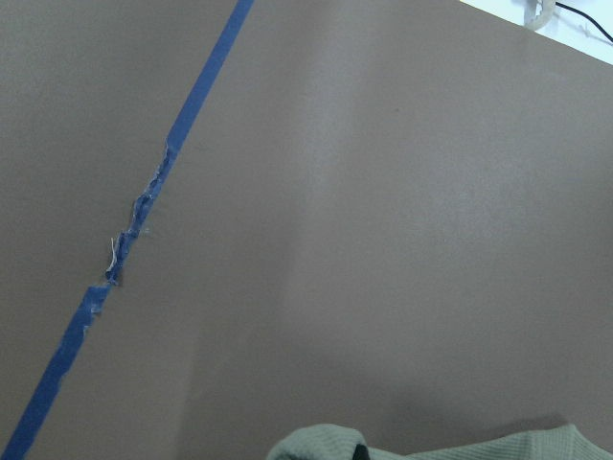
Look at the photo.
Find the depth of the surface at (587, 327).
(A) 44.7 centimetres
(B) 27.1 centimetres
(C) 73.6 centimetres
(B)

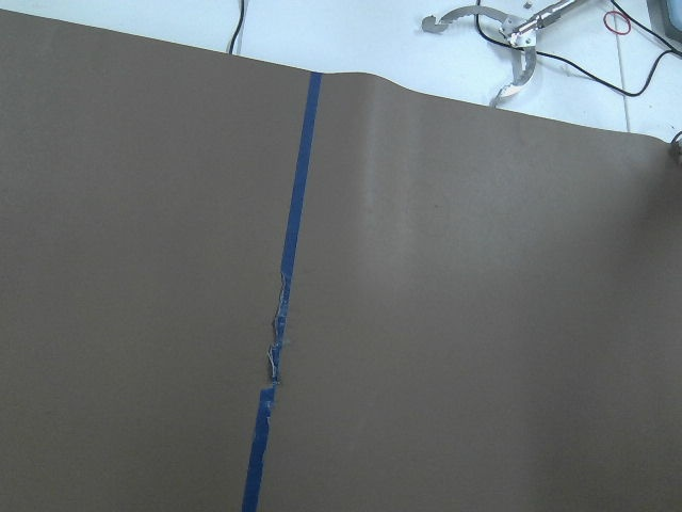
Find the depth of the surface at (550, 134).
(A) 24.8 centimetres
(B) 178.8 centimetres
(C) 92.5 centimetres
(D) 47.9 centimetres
(D)

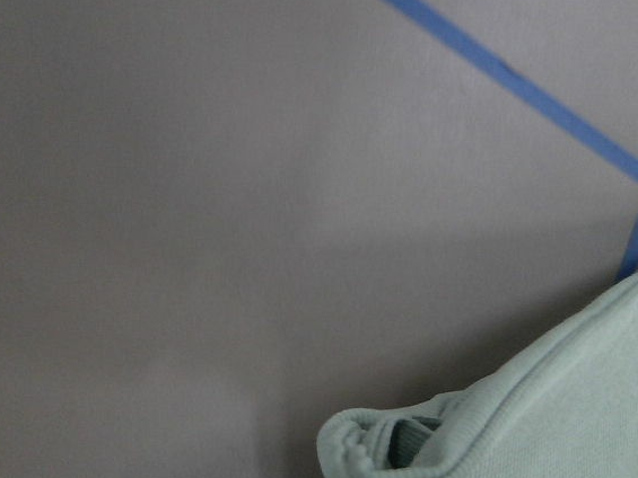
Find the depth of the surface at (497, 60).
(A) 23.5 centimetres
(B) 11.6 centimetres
(A)

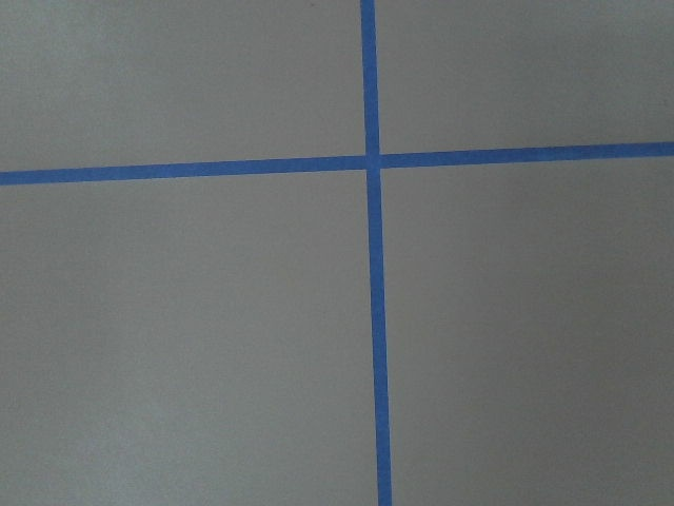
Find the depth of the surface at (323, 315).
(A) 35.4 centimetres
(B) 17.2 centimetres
(A)

